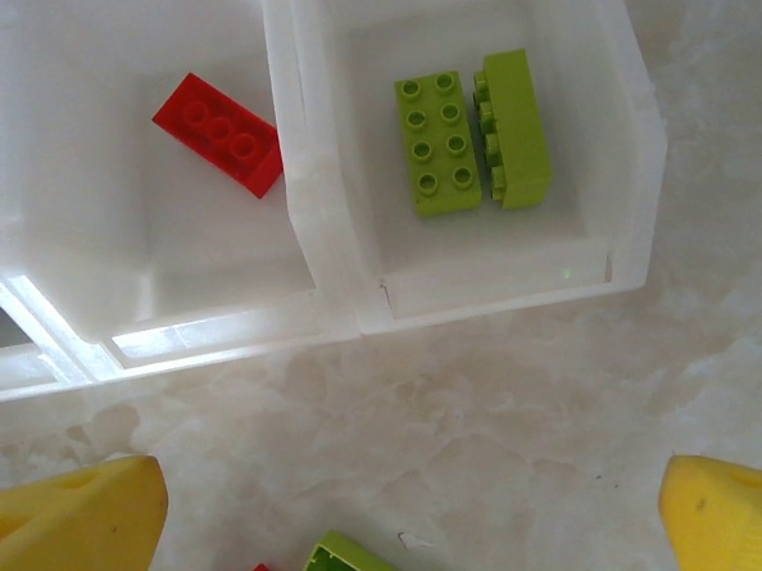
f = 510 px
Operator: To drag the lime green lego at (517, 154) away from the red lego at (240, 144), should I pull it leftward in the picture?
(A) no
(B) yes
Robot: A
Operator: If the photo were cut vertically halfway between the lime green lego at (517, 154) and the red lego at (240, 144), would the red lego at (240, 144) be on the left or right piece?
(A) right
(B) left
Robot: B
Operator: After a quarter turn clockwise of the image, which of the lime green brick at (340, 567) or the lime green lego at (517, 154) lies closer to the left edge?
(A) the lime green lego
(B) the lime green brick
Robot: B
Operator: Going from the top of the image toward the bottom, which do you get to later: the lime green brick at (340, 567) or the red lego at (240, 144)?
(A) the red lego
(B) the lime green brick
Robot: B
